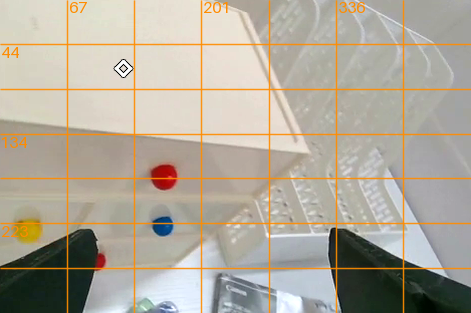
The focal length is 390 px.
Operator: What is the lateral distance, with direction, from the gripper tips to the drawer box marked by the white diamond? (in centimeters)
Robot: 5.9cm to the left
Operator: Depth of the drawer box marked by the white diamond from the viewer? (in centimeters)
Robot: 25.2cm
